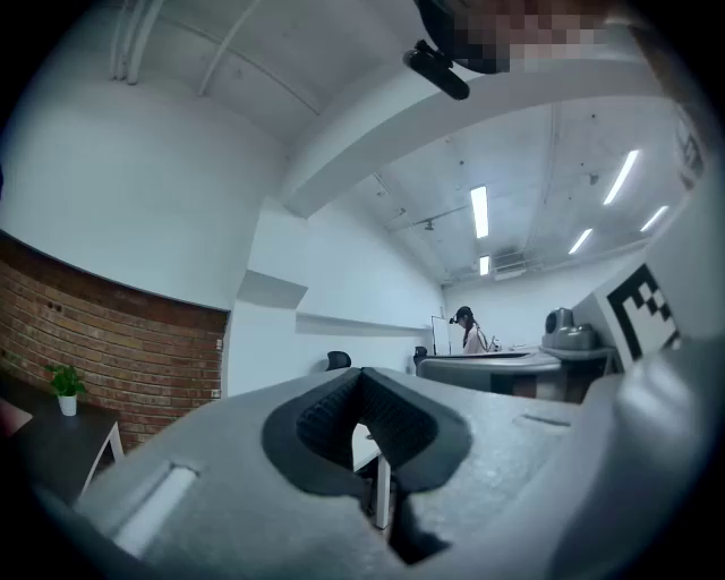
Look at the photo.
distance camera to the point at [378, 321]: 6.6 ft
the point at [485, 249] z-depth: 11.6 ft
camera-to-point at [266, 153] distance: 3.9 ft
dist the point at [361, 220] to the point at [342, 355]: 5.5 ft
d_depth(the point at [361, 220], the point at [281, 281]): 4.1 ft
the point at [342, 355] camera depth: 4.9 ft
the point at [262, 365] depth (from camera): 2.9 ft
